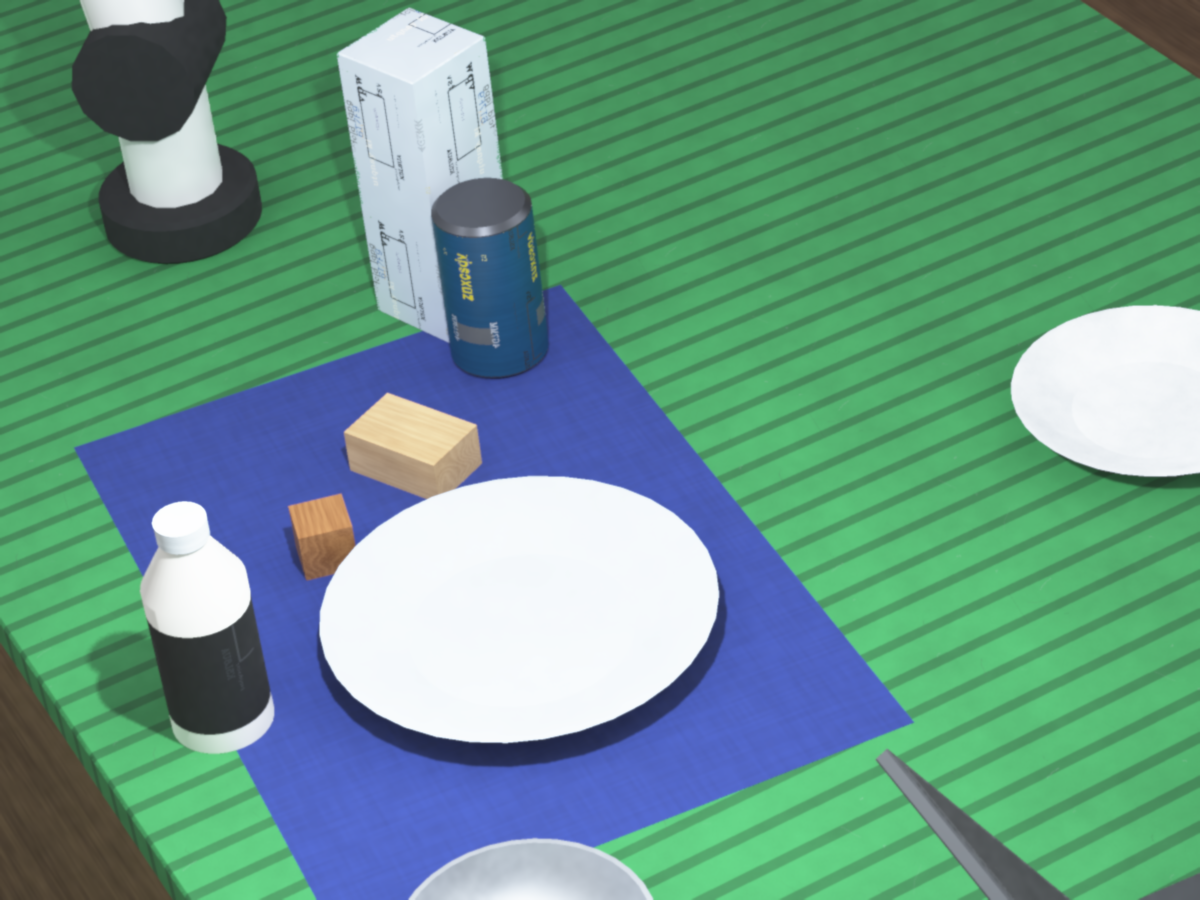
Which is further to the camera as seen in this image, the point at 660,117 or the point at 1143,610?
the point at 660,117

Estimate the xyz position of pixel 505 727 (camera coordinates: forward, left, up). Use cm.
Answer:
(179.6, 5.4, -15.9)

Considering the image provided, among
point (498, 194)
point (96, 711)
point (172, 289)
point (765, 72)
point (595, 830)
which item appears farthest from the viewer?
point (765, 72)

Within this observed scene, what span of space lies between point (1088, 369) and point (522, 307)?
14.58 inches

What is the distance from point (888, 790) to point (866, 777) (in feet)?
0.053

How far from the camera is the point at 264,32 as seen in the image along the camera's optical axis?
2.466 metres

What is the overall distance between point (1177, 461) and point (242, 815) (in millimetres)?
617

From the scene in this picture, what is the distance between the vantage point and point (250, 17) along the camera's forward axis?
2.487 m

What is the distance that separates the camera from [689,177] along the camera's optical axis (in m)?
2.253

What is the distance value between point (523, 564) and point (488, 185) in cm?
27.2

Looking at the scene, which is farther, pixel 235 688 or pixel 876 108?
pixel 876 108

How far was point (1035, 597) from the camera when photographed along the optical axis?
6.125 feet

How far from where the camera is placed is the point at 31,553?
6.503 feet

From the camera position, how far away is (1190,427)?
1.974 metres

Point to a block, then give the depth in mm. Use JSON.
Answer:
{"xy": [413, 447], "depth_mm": 1982}

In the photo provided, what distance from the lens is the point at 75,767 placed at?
2787mm

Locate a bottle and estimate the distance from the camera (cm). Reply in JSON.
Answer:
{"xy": [205, 636], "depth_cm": 176.7}

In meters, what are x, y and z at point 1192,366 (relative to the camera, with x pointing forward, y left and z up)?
(2.021, -0.383, 0.054)

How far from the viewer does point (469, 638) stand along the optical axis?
187.6 centimetres
